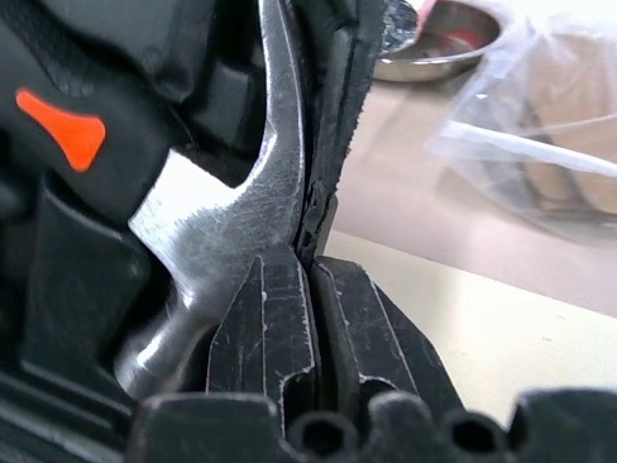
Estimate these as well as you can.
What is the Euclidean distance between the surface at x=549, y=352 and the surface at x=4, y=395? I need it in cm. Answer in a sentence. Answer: The segment joining the surface at x=549, y=352 and the surface at x=4, y=395 has a length of 20.3 centimeters.
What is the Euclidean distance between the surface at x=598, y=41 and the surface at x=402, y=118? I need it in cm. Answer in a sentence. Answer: The segment joining the surface at x=598, y=41 and the surface at x=402, y=118 has a length of 11.2 centimeters.
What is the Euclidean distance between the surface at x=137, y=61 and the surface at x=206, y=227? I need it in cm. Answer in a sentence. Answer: The segment joining the surface at x=137, y=61 and the surface at x=206, y=227 has a length of 3.8 centimeters.
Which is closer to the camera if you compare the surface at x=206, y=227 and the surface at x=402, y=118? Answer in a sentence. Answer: In the comparison between the surface at x=206, y=227 and the surface at x=402, y=118, the closer to the camera is the surface at x=206, y=227.
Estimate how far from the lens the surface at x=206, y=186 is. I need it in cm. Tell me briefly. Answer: The depth of the surface at x=206, y=186 is 11.0 centimeters.
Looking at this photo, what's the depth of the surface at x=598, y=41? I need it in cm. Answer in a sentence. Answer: From where the picture was taken, the surface at x=598, y=41 is about 29.6 centimeters away.
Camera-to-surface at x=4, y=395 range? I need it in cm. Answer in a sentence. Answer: In camera coordinates, the surface at x=4, y=395 has a depth of 14.7 centimeters.
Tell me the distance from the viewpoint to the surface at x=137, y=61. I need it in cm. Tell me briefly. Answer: The camera depth at the surface at x=137, y=61 is 10.4 centimeters.
